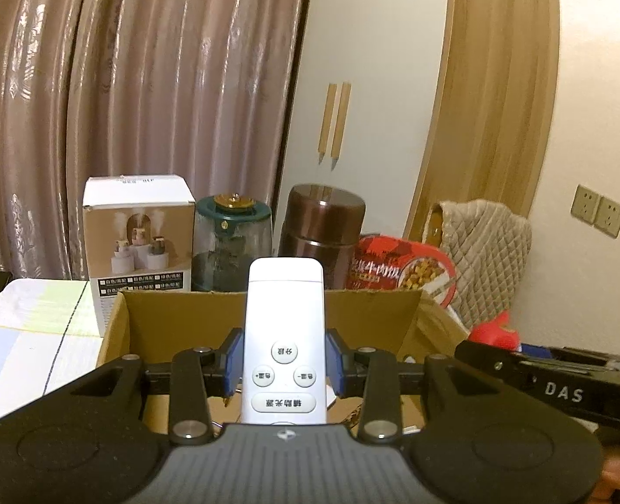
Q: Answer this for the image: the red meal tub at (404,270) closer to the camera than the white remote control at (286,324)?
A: no
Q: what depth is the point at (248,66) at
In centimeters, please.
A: 112.1 centimeters
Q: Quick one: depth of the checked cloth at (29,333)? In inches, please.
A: 12.2 inches
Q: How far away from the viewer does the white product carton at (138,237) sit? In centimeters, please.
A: 33.1 centimeters
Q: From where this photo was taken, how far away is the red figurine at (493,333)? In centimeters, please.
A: 19.1 centimeters
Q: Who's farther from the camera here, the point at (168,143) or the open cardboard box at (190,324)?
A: the point at (168,143)
